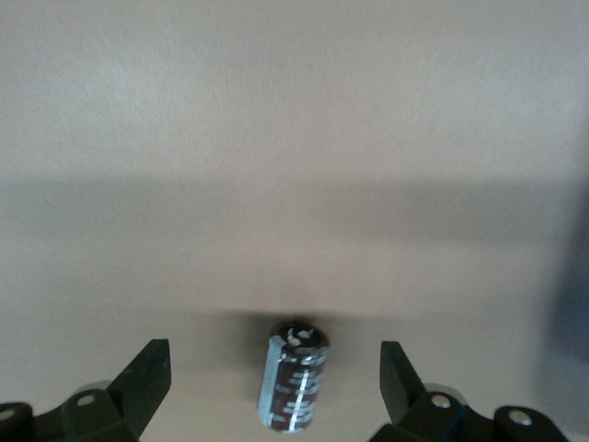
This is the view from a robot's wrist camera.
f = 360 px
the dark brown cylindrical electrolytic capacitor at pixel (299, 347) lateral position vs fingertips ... Right 1 centimeter.
